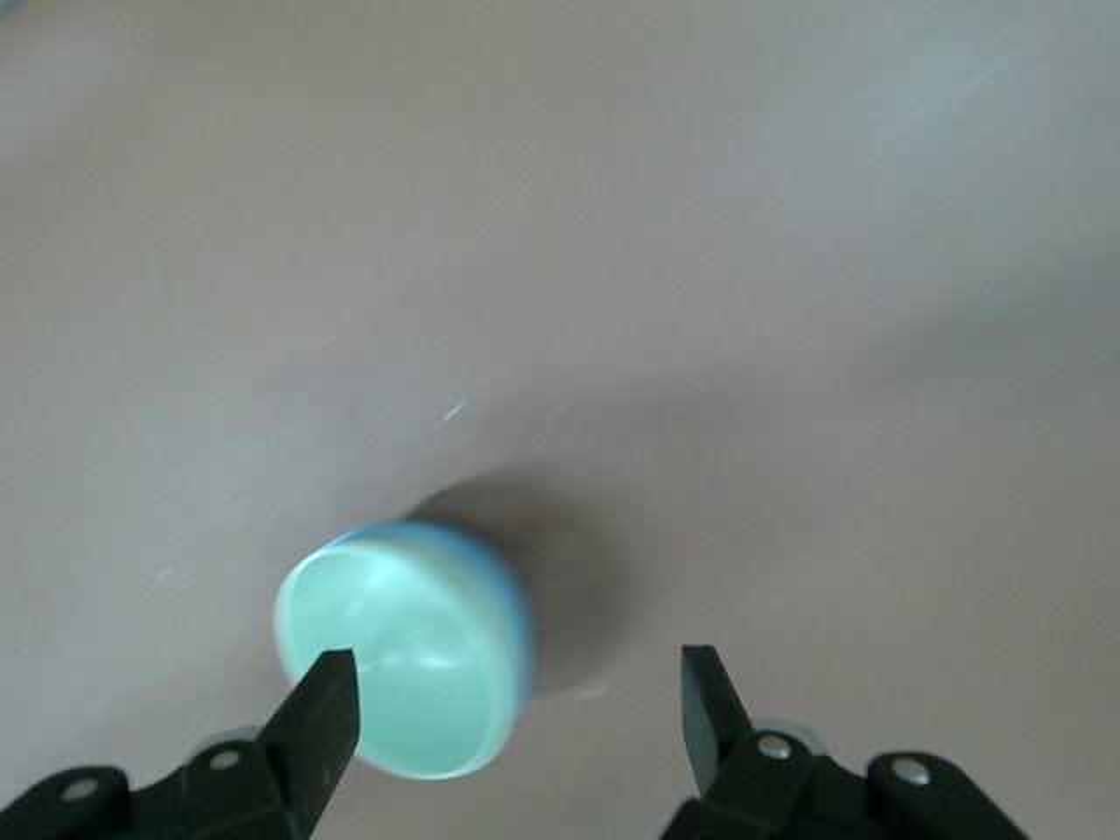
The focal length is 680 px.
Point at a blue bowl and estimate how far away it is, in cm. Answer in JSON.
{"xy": [508, 602], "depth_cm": 33.0}
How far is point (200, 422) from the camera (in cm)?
41.1
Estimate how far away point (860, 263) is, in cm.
31.9
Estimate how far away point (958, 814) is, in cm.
9.1
